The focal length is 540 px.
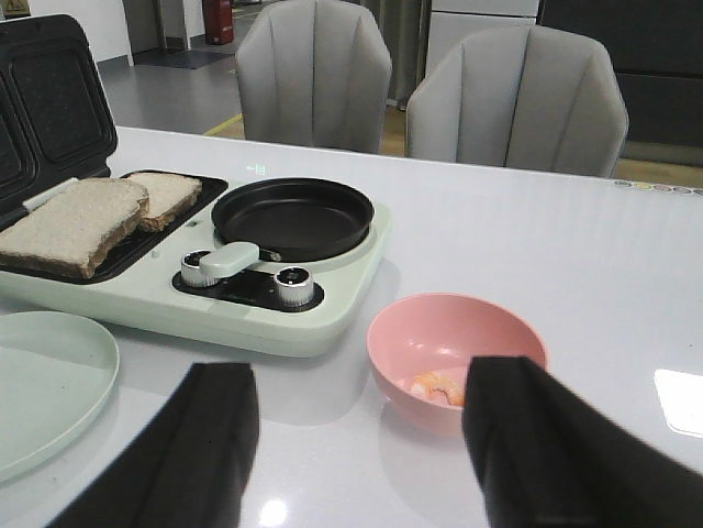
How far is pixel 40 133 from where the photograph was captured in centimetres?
57.8

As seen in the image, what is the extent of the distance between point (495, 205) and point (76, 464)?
1.936 ft

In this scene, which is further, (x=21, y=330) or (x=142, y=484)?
(x=21, y=330)

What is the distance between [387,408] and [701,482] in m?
0.368

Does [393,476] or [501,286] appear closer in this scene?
[393,476]

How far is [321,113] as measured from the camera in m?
1.804

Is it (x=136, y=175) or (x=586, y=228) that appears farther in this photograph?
(x=586, y=228)

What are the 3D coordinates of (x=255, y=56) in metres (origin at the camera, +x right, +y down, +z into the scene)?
(-0.287, -0.598, 1.672)

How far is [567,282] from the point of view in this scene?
59.0 centimetres

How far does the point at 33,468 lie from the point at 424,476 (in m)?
0.262

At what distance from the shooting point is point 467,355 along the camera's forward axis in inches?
17.70

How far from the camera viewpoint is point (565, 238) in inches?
26.74

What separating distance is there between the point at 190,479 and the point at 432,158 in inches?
49.29

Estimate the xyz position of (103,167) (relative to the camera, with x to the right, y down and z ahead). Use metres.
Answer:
(-0.296, -0.101, 0.658)

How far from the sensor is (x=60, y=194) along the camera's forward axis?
551 mm

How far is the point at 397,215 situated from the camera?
72.5 cm

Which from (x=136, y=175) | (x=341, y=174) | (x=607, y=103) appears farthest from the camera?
(x=607, y=103)

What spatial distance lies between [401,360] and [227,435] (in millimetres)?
352

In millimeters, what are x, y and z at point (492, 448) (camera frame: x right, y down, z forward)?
(24, 33, 91)

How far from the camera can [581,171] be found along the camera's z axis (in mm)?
1188

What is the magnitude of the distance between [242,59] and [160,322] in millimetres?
1376

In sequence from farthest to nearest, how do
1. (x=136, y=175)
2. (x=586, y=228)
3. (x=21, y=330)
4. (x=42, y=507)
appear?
(x=586, y=228) → (x=136, y=175) → (x=21, y=330) → (x=42, y=507)

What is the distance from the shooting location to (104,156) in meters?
0.662
